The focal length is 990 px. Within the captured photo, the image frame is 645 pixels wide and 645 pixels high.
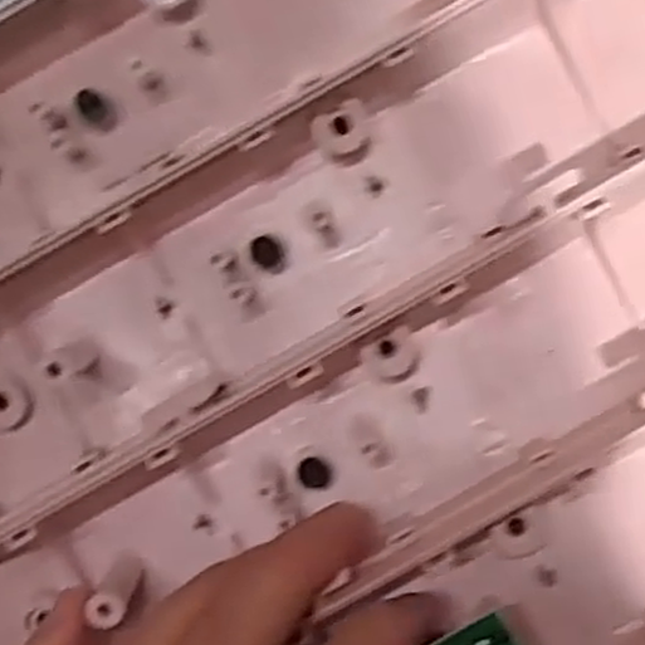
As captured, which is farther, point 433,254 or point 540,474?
point 433,254

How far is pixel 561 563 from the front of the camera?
22.8 cm

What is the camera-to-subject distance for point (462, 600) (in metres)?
0.226

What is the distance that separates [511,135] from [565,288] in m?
0.040

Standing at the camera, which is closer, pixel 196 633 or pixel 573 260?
pixel 196 633

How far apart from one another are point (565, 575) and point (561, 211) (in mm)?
85

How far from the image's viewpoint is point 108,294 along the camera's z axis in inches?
9.70

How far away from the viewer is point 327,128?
242 millimetres

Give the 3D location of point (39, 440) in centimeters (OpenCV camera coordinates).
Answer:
(-6.9, 3.0, 25.0)

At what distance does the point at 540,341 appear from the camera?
23.4 cm

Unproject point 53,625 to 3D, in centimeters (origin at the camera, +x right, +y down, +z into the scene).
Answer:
(-6.0, 6.8, 22.1)

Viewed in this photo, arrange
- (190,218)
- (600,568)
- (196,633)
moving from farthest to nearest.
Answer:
1. (190,218)
2. (600,568)
3. (196,633)

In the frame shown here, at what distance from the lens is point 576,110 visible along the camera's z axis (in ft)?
0.798

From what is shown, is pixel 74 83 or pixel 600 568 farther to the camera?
pixel 74 83

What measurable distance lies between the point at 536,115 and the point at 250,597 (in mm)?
133

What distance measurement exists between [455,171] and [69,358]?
0.104 m

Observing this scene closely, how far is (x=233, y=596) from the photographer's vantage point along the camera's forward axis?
209mm

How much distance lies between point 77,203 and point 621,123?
135 millimetres

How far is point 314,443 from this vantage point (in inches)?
9.76

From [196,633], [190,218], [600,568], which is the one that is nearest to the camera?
[196,633]

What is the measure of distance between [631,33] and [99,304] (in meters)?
0.145

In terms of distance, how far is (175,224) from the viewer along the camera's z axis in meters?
0.249

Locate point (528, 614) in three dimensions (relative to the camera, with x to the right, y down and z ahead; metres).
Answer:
(0.049, 0.069, 0.227)
